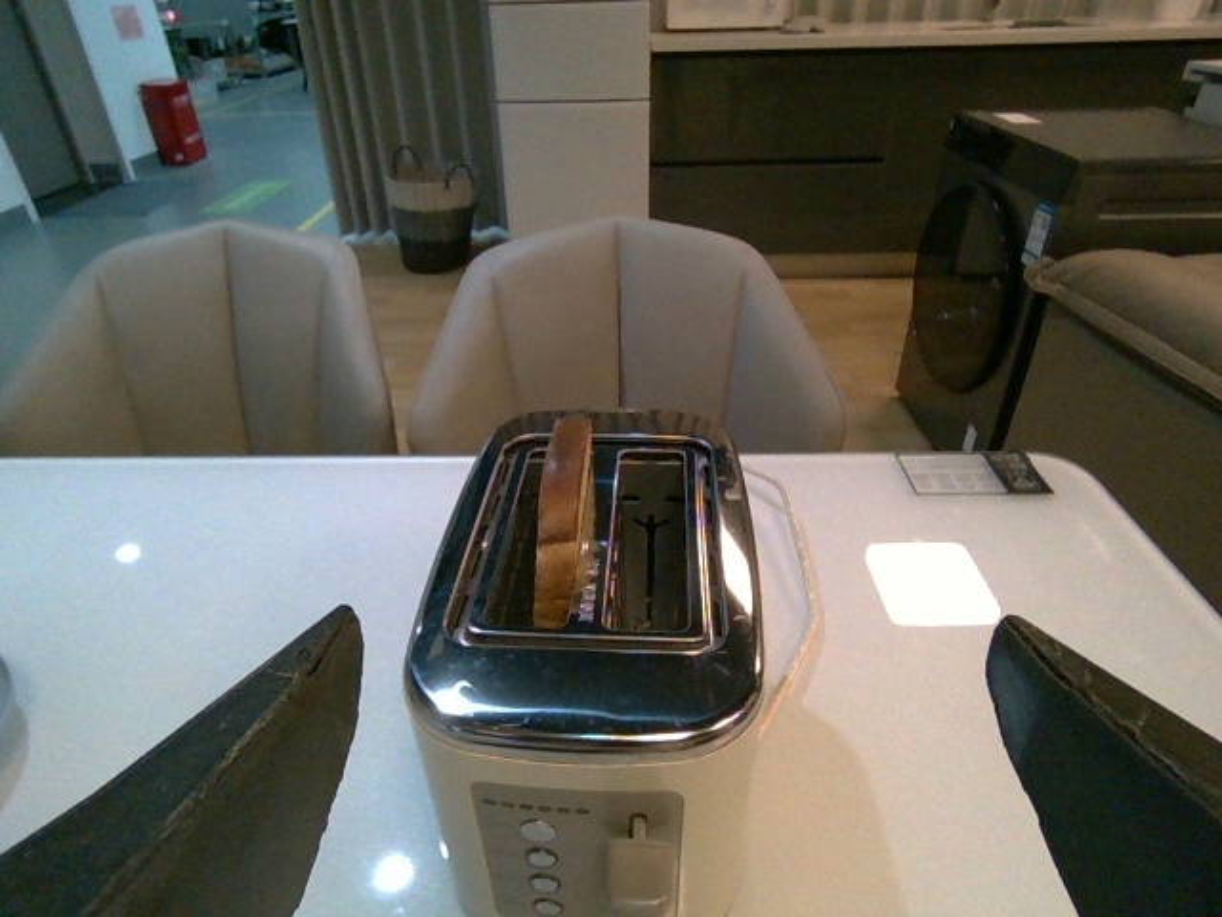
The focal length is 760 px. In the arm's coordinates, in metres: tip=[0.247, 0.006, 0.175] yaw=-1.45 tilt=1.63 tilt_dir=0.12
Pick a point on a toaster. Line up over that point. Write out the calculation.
Toaster: at (590, 650)
Going straight down, the gripper lands: below the picture
Gap right in the picture: about -0.020 m
Gap up in the picture: about 0.164 m
Picture right, in the arm's axes = (cos(yaw), sin(yaw)) = (cos(-1.45), sin(-1.45)) = (0.121, -0.993)
Picture up, in the arm's axes = (-sin(yaw), cos(yaw)) = (0.993, 0.121)
Move = gap right * picture right + gap up * picture up = -0.020 * (0.121, -0.993) + 0.164 * (0.993, 0.121) = (0.160, 0.040) m
Target = tip + move = (0.247, 0.006) + (0.160, 0.040) = (0.407, 0.046) m
Distance to move = sqrt(0.160^2 + 0.040^2) = 0.165 m
Lined up before the move (within 0.02 m)? 0.165 >= 0.02, so no
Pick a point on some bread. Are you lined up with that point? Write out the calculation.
Bread: at (564, 520)
Going straight down, the gripper lands: below the picture
Gap right in the picture: about -0.034 m
Gap up in the picture: about 0.221 m
Picture right, in the arm's axes = (cos(yaw), sin(yaw)) = (cos(-1.45), sin(-1.45)) = (0.121, -0.993)
Picture up, in the arm's axes = (-sin(yaw), cos(yaw)) = (0.993, 0.121)
Move = gap right * picture right + gap up * picture up = -0.034 * (0.121, -0.993) + 0.221 * (0.993, 0.121) = (0.215, 0.061) m
Target = tip + move = (0.247, 0.006) + (0.215, 0.061) = (0.462, 0.067) m
Distance to move = sqrt(0.215^2 + 0.061^2) = 0.223 m
Lined up (within 0.02 m)? 0.223 >= 0.02, so no
